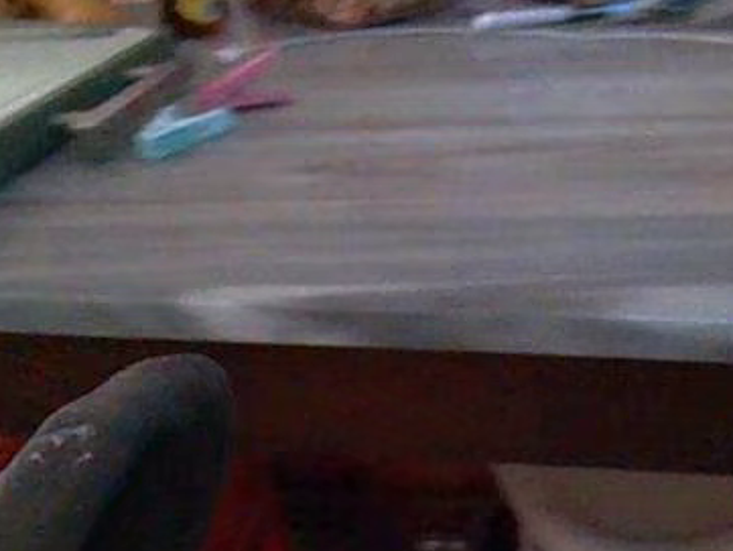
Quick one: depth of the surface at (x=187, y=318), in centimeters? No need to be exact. 28 centimeters
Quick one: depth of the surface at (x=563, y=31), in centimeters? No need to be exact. 61 centimeters
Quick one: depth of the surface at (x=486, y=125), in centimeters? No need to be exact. 41 centimeters
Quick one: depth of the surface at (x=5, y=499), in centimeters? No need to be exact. 7 centimeters
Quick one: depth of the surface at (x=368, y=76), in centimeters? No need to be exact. 51 centimeters
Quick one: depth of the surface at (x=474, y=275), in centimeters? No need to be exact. 28 centimeters
